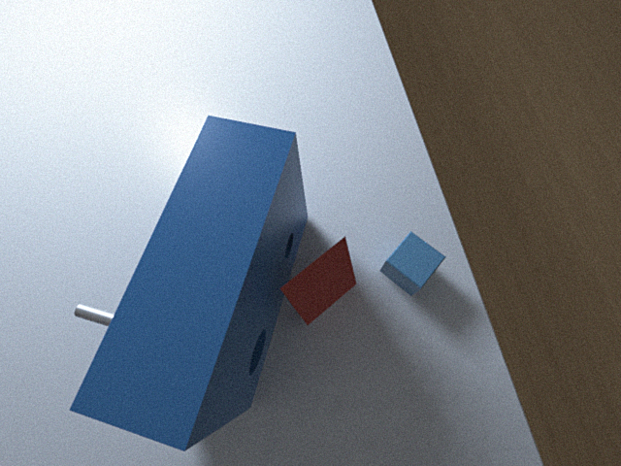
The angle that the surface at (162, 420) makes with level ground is 0°.
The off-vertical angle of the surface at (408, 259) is 90°.
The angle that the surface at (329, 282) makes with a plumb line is 15°.
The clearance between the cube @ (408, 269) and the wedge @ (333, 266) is 2.4 centimeters.
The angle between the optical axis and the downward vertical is 21°.
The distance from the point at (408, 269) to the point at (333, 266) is 6.5 centimeters.
